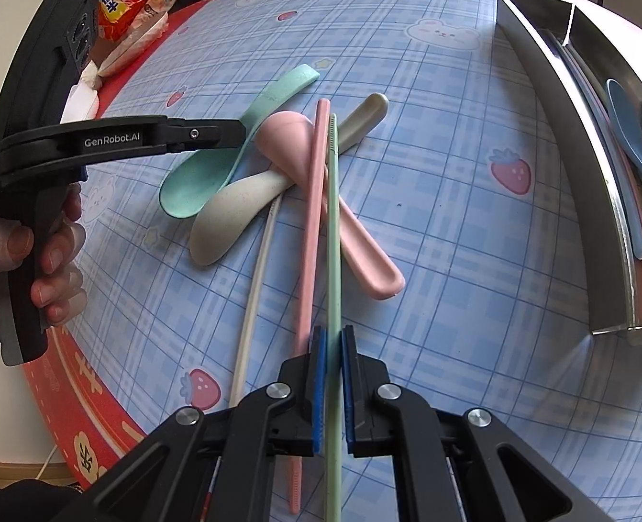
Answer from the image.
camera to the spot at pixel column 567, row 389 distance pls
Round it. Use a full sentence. From the viewpoint of this photo, the spot at pixel column 567, row 389 is 9 cm away.
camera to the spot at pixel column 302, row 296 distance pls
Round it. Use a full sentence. From the viewpoint of this photo, the spot at pixel column 302, row 296 is 13 cm away.
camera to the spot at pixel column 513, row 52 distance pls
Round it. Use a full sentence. From the viewpoint of this photo, the spot at pixel column 513, row 52 is 15 cm away.
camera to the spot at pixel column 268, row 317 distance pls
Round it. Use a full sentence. From the viewpoint of this photo, the spot at pixel column 268, row 317 is 15 cm away.
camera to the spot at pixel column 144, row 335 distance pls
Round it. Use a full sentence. From the viewpoint of this photo, the spot at pixel column 144, row 335 is 17 cm away.
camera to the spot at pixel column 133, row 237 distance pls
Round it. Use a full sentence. From the viewpoint of this photo, the spot at pixel column 133, row 237 is 21 cm away.
